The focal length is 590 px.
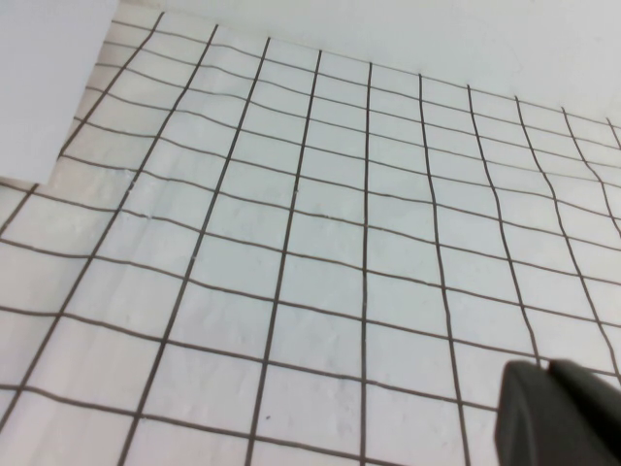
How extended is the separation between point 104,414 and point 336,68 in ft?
1.290

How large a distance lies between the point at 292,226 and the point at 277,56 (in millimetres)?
230

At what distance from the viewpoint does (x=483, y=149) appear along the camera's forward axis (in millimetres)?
499

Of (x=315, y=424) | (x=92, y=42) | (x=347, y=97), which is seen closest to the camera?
(x=315, y=424)

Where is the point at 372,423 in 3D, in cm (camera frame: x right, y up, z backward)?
(3.0, -8.4, -27.9)

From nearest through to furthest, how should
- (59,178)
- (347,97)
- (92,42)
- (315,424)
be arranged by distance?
(315,424)
(59,178)
(92,42)
(347,97)

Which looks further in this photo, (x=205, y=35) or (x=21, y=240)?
(x=205, y=35)

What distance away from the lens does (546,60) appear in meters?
0.560

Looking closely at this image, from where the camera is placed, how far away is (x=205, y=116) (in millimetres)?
436

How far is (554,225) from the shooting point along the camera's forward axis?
0.441 meters

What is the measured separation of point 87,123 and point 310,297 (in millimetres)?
197

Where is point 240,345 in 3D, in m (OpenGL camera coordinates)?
(-0.034, -0.049, -0.292)

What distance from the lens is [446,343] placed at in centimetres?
32.9

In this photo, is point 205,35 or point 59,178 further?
point 205,35

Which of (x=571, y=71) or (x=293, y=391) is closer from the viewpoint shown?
(x=293, y=391)

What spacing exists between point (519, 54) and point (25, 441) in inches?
20.34

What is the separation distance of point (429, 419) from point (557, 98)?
1.376ft

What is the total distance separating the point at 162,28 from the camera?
1.709 ft

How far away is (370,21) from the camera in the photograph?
54.6 cm

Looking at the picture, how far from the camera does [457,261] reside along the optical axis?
383 millimetres

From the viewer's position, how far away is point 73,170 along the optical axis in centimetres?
35.8

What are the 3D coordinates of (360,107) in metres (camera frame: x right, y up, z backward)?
(0.044, 0.119, -0.504)

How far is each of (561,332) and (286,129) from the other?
23.9 centimetres
